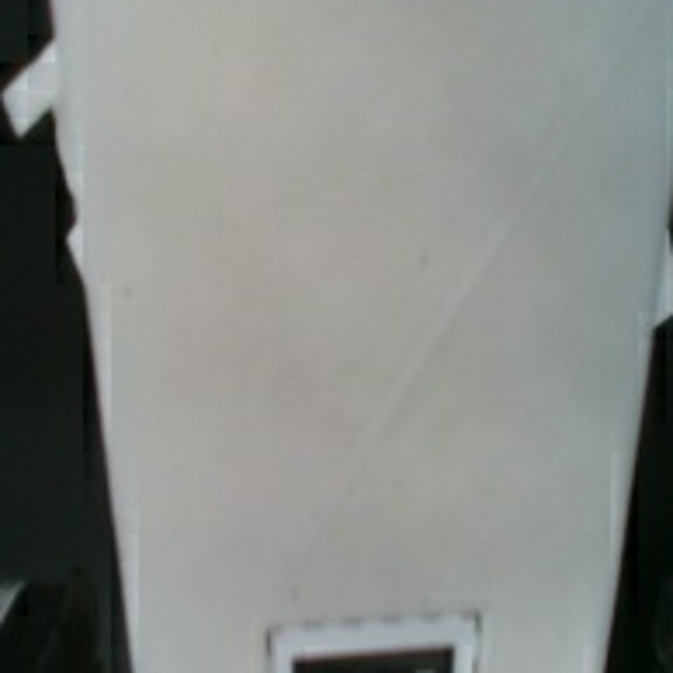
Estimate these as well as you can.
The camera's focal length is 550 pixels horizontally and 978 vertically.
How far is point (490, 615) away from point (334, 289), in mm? Roughly 35 mm.
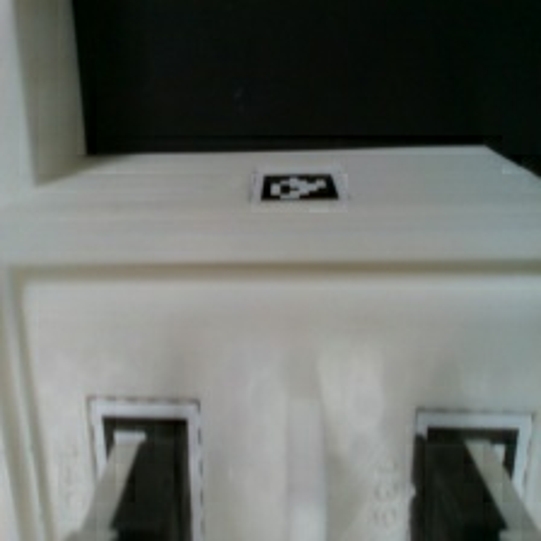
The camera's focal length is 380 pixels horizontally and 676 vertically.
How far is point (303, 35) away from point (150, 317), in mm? Roughly 73 mm.
